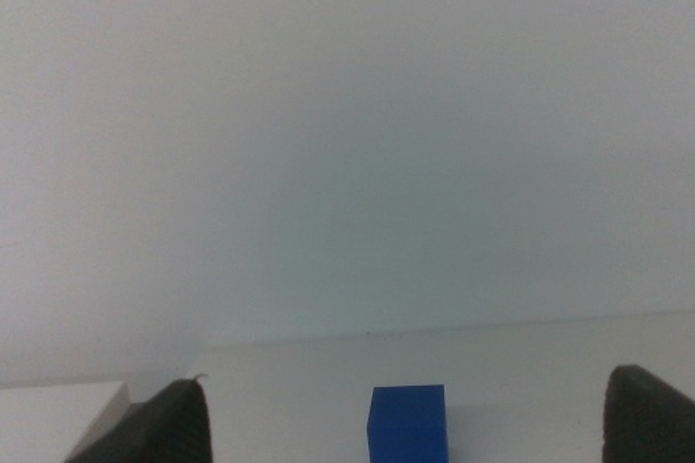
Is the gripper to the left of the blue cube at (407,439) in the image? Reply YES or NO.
YES
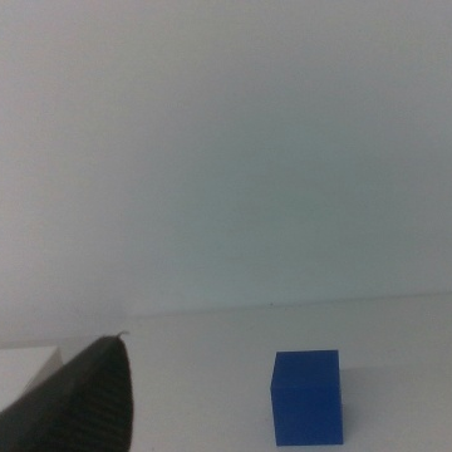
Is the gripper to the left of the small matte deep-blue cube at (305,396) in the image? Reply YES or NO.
YES
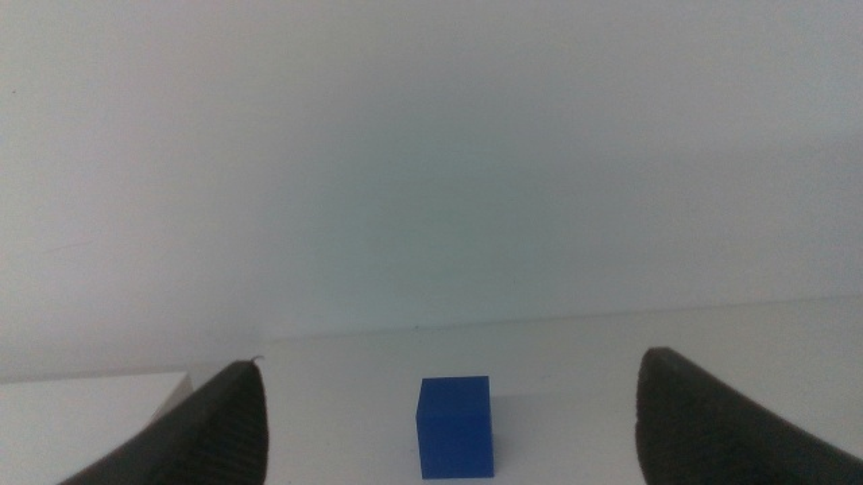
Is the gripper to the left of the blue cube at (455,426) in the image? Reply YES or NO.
YES
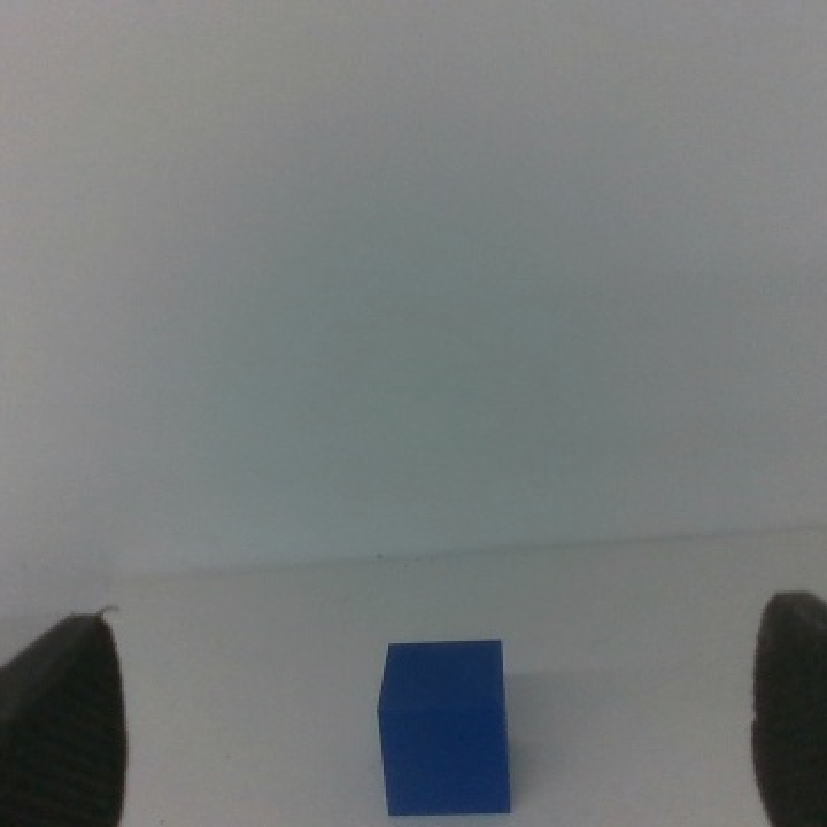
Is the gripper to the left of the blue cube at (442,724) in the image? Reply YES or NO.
YES
